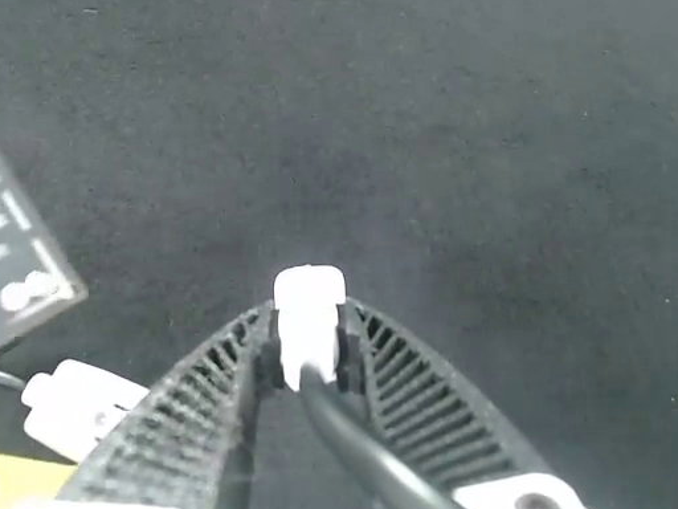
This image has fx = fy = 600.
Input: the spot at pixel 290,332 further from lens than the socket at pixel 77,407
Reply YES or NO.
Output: NO.
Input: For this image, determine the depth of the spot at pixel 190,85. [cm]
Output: Approximately 26.7 cm.
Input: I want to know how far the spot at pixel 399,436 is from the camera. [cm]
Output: Approximately 9.2 cm.
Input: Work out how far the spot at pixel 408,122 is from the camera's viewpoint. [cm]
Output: Approximately 26.2 cm.
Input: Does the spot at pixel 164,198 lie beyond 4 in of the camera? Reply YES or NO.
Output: YES.
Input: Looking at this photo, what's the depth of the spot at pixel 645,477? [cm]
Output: Approximately 22.1 cm.
